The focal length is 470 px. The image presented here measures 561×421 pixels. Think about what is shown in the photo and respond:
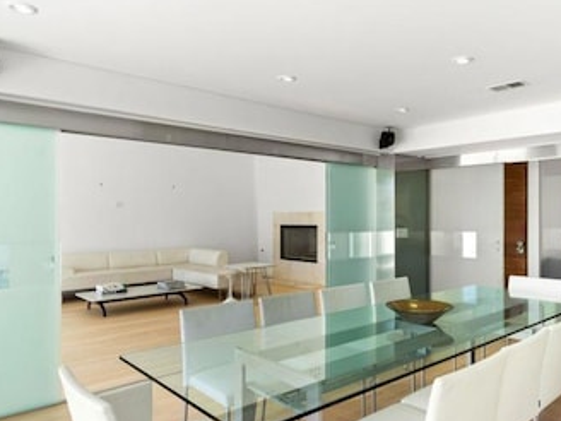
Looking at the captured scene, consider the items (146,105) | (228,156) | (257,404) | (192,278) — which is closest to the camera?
(257,404)

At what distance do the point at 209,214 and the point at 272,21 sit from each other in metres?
7.40

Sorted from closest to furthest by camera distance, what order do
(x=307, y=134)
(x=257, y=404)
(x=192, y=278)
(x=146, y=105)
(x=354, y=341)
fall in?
1. (x=257, y=404)
2. (x=354, y=341)
3. (x=146, y=105)
4. (x=307, y=134)
5. (x=192, y=278)

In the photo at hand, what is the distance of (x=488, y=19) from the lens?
236 centimetres

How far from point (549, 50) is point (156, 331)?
15.7 ft

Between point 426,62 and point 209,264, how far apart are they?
20.2ft

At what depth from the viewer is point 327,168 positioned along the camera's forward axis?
208 inches

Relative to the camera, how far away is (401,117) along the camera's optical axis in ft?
15.5

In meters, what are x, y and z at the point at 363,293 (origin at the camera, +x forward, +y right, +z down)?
(3.59, 0.65, 0.64)

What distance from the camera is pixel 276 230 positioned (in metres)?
9.92

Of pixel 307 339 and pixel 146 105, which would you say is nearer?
pixel 307 339

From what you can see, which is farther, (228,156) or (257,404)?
(228,156)

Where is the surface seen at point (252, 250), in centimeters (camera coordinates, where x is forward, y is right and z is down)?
(1043, -56, 88)

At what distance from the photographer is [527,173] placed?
5.19 metres

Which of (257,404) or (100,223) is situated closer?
(257,404)

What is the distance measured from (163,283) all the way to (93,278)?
111cm

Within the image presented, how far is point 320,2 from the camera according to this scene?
7.44ft

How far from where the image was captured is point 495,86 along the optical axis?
3.50 m

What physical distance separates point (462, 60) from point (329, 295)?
1.82 m

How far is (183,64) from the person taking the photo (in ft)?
10.8

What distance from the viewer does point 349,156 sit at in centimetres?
529

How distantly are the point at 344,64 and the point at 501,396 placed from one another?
2.24m

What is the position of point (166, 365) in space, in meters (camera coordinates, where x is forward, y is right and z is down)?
(2.26, -0.51, 0.72)
